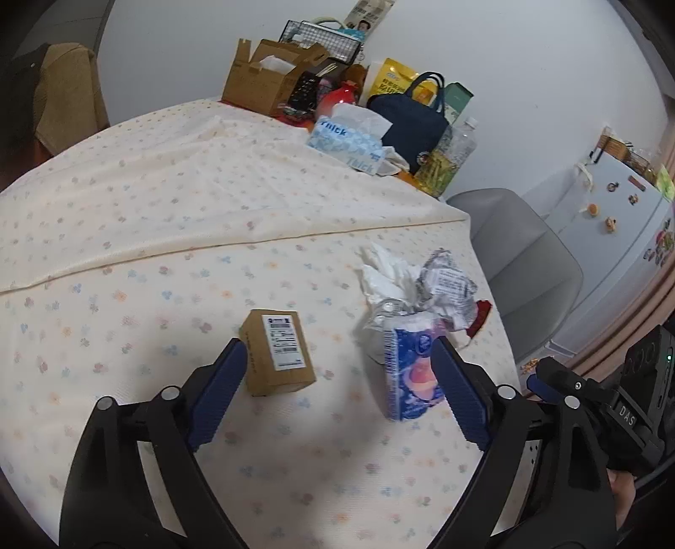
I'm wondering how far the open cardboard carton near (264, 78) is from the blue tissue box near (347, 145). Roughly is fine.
roughly 28 centimetres
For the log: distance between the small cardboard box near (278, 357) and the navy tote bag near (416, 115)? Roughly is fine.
roughly 66 centimetres
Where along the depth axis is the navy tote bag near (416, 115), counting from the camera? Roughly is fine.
roughly 56 centimetres
